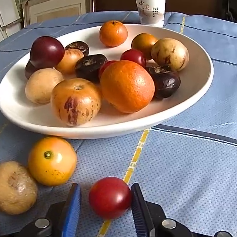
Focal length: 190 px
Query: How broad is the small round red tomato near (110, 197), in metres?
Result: 0.027 metres.
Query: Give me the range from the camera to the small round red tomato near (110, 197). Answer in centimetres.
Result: 10.9 centimetres.
